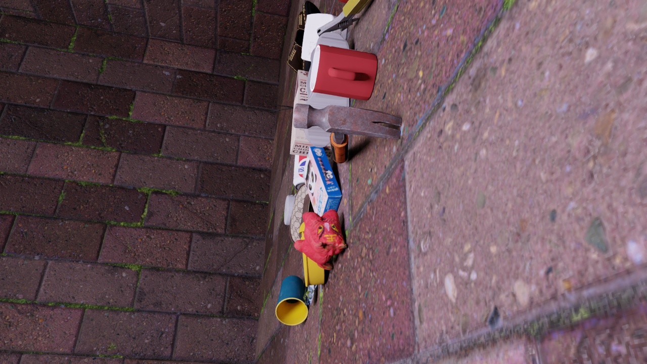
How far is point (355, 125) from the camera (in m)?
0.72
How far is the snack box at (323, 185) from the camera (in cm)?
97.4
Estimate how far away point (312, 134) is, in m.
1.03
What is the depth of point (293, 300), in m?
1.13
